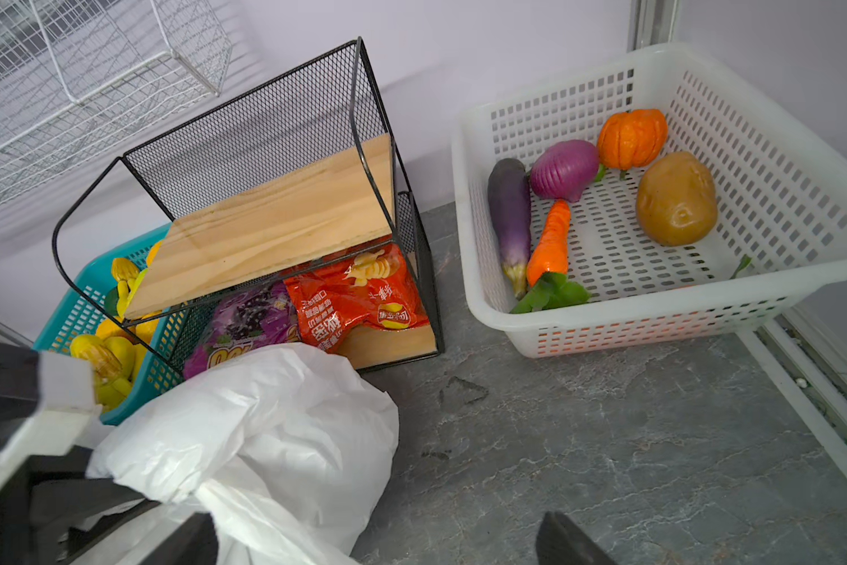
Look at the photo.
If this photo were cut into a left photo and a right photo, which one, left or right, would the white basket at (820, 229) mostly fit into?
right
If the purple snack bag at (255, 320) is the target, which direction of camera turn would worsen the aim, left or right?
right
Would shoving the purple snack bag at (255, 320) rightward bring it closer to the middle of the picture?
yes
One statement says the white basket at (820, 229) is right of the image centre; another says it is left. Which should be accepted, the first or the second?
the first
